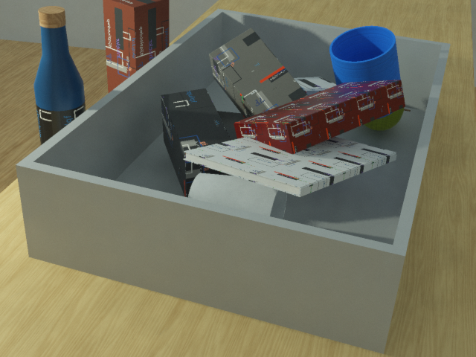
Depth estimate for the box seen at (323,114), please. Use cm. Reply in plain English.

Maybe 76.9 cm.

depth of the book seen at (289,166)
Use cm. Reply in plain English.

About 69.8 cm.

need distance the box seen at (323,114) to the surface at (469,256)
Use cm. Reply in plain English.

Roughly 24.4 cm in a straight line.

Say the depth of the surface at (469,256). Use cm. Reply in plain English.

Estimated at 79.5 cm.

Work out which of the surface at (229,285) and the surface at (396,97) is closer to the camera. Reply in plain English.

The surface at (229,285) is in front.

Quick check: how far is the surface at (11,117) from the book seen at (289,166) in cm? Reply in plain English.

~256.6 cm

